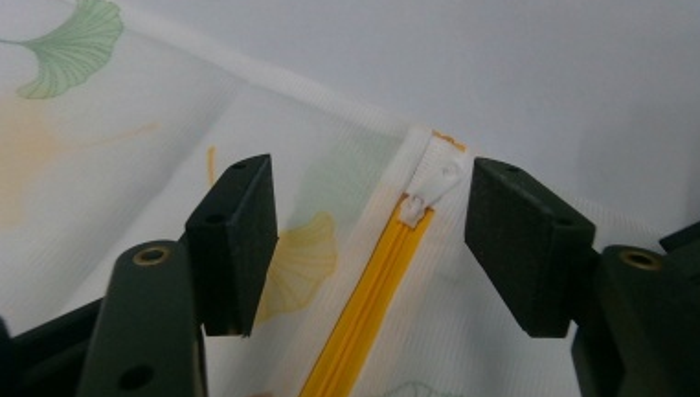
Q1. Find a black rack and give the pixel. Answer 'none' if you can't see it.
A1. none

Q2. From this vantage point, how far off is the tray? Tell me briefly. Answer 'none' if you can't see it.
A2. none

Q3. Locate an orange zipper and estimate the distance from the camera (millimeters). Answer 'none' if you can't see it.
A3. <361, 315>, 113 millimetres

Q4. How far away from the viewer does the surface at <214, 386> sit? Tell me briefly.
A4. Somewhere near 100 millimetres.

